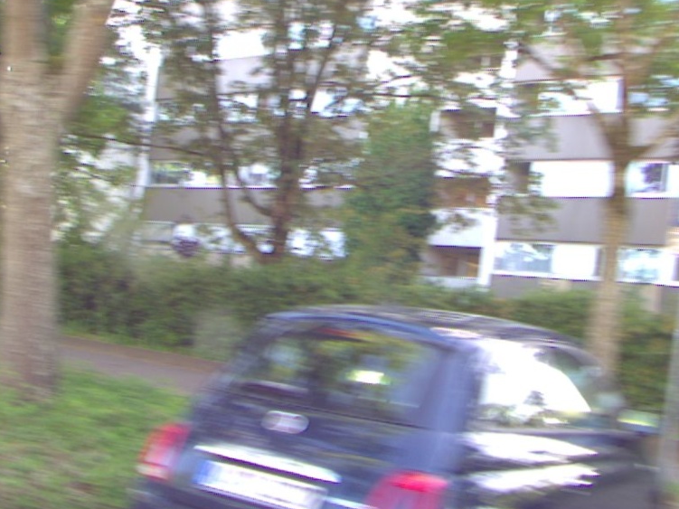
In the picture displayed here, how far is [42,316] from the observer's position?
6551mm

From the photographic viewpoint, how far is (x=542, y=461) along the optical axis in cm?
360

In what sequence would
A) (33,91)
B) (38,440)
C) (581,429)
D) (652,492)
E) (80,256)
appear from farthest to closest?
(80,256) > (33,91) > (38,440) > (652,492) > (581,429)

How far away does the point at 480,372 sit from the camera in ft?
11.4

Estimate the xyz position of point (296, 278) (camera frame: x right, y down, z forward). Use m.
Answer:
(-0.78, 0.42, 16.07)

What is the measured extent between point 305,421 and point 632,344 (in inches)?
401

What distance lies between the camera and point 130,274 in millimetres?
19087

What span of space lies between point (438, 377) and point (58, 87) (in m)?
4.34

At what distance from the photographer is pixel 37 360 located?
256 inches

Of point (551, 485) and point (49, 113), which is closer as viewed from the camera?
point (551, 485)

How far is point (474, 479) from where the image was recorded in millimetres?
3154

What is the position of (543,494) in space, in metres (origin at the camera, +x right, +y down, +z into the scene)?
(0.82, 0.93, 3.55)

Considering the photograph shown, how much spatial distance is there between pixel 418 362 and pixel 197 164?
61.8 feet

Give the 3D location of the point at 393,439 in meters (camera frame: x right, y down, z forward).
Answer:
(0.20, 0.65, 3.20)

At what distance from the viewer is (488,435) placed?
3344 mm

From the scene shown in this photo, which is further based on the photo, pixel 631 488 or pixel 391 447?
pixel 631 488

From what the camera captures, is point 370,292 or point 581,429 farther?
point 370,292

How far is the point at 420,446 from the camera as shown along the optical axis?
10.4 ft

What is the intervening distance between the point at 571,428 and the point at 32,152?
439 cm

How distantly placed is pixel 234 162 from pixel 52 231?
12.3 meters

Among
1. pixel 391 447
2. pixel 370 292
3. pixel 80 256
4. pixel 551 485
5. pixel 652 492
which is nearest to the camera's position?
pixel 391 447

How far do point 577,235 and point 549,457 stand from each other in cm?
3018

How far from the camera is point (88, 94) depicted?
22.4 ft
